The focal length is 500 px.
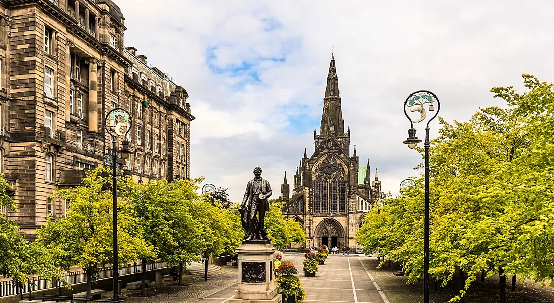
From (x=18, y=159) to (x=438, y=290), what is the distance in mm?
30267

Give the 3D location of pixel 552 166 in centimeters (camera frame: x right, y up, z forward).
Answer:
(760, -42, 1377)

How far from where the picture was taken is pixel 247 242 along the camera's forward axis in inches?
723

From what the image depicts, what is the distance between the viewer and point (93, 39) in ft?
148

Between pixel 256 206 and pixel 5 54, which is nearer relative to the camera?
pixel 256 206

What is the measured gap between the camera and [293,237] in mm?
77000

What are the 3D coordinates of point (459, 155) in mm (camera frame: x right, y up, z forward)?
(8507, -200, 23281)

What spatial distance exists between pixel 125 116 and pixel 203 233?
13504mm

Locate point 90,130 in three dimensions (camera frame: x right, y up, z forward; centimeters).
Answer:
(-1741, 195, 4650)

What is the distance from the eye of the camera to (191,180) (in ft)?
111

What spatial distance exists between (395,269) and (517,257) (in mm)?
39026

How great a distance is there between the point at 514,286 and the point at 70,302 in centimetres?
2431

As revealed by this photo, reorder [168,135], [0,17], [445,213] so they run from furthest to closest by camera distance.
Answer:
[168,135]
[0,17]
[445,213]

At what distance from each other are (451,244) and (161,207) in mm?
17255

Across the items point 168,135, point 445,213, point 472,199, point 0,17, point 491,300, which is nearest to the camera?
point 472,199

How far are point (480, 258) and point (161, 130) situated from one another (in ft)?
189

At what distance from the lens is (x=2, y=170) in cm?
3578

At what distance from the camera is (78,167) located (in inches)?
1655

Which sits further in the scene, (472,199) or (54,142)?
(54,142)

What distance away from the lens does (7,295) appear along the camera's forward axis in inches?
909

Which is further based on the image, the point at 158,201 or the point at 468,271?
the point at 158,201

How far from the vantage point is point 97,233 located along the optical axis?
23500 mm

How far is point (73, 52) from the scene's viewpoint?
145 ft
